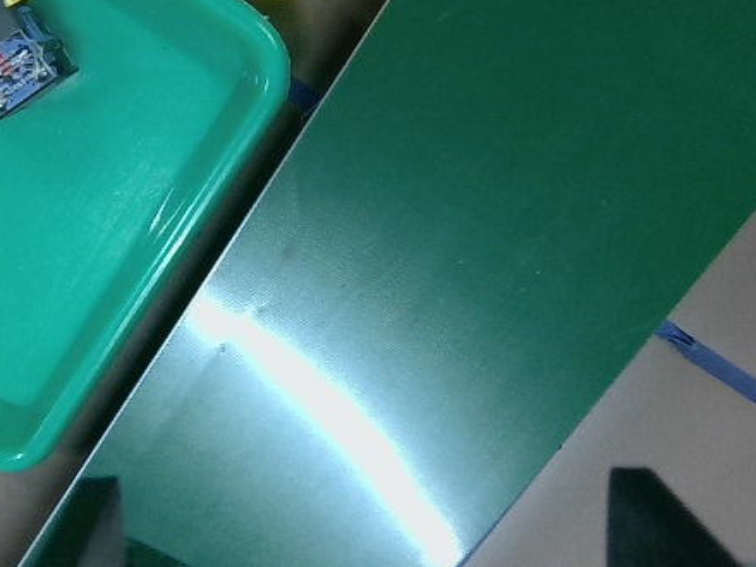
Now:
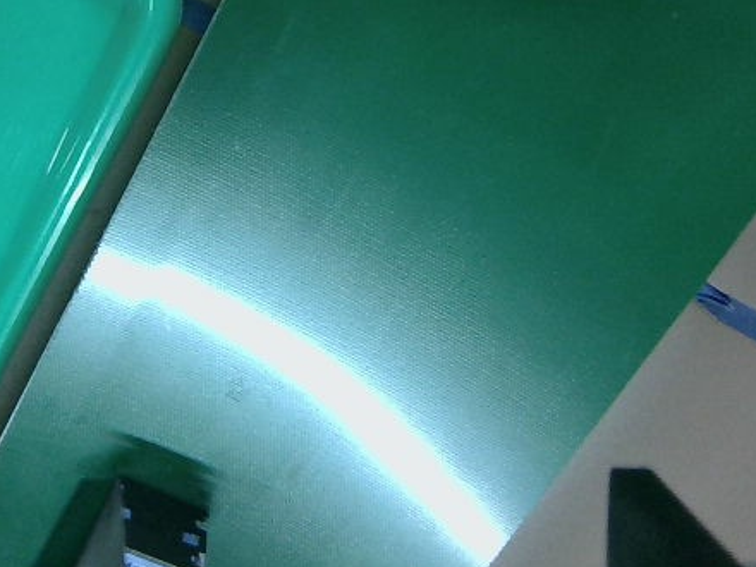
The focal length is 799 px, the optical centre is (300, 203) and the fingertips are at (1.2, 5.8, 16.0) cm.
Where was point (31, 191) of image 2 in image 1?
[153, 213]
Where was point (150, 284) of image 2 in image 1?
[229, 327]
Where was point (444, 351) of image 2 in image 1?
[444, 381]
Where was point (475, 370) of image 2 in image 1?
[466, 395]
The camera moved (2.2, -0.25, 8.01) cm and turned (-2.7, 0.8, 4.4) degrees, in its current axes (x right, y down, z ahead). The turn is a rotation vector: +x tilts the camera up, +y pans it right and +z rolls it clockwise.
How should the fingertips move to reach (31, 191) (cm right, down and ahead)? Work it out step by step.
Match in image 1: (153, 213)
Lens distortion: small
Corrected for the turn = (153, 213) rotated by (2.7, -0.8, -4.4) degrees = (141, 187)
Shift in x = 141 − 31 = 110 px
Pixels from centre = 141 − 300 = -159 px
Depth = (focal length × move right − pixels from centre × move ahead) / shift = (799 × 2.2 − (-159) × 8.01) / 110 = (1757.8 − (-1273.59)) / 110 = 3031.39 / 110 = 27.6 cm
Right of the camera = (x − centre x) × depth / focal length = (31 − 300) × 27.6 / 799 = -9.3 cm
Down from the camera = (y − centre y) × depth / focal length = (191 − 203) × 27.6 / 799 = -0.4 cm
From the fingertips = (right, down, depth) − fingertips = (-9.3, -0.4, 27.6) − (1.2, 5.8, 16.0) = (-10.5, -6.2, 11.6) cm
Would closing now pinch that exact spot? no
